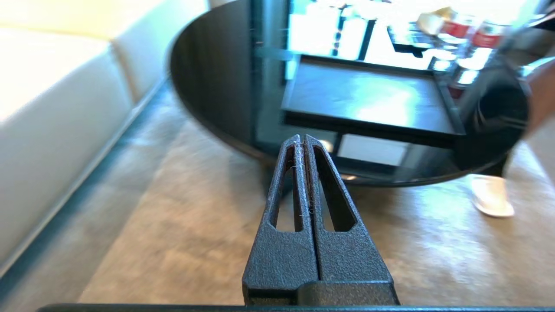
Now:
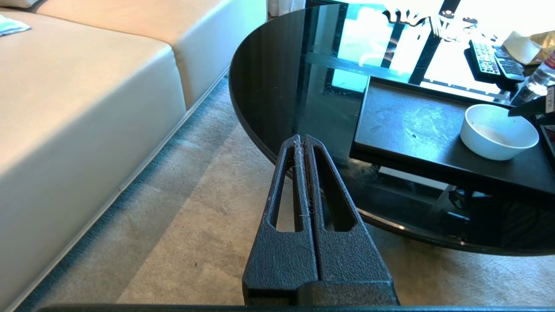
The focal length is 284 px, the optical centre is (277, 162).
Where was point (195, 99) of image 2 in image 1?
[141, 95]
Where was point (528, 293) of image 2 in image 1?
[457, 232]
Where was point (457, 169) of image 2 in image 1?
[376, 123]
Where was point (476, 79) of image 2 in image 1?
[396, 50]
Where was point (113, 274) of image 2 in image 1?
[72, 274]
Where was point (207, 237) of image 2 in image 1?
[167, 226]
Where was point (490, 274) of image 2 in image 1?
[426, 222]
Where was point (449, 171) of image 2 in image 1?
[370, 126]
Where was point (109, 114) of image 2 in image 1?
[48, 111]
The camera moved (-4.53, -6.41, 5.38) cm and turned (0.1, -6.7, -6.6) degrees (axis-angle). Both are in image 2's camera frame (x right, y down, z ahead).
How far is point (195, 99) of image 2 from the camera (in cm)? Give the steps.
In image 1: (141, 95)
Lens distortion: small
Corrected for the turn = (141, 95) rotated by (-0.1, 6.7, 6.6) degrees = (188, 86)
Shift in y = 86 - 99 = -13 px
Pixels from centre = 86 - 162 = -76 px
Depth = (focal length * move down - pixels from centre * move ahead) / shift = (284 * (-6.41) - (-76) * 5.38) / (-13) = (-1820.44 - (-408.88)) / (-13) = -1411.56 / (-13) = 108.6 cm
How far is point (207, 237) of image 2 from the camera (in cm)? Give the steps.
In image 1: (167, 226)
Lens distortion: small
Corrected for the turn = (167, 226) rotated by (-0.1, 6.7, 6.6) degrees = (197, 213)
Shift in y = 213 - 237 = -24 px
Pixels from centre = 213 - 162 = 51 px
Depth = (focal length * move down - pixels from centre * move ahead) / shift = (284 * (-6.41) - 51 * 5.38) / (-24) = (-1820.44 - 274.38) / (-24) = -2094.82 / (-24) = 87.3 cm
